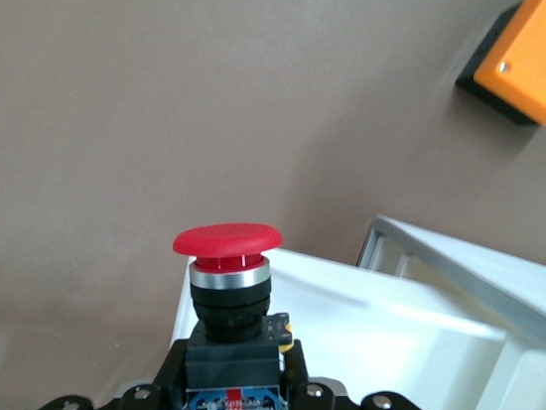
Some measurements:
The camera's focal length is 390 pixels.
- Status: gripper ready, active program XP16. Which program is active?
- Program XP16
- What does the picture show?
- A red mushroom-shaped push button on a black base is in front of a white container on a grey-brown surface, with part of an orange and black object in the top right corner.
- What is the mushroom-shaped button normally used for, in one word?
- Stopping
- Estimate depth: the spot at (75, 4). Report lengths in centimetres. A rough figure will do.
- approx. 34 cm
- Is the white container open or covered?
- The white container is open at the top.
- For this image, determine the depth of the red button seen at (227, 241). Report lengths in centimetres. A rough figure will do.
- approx. 13 cm
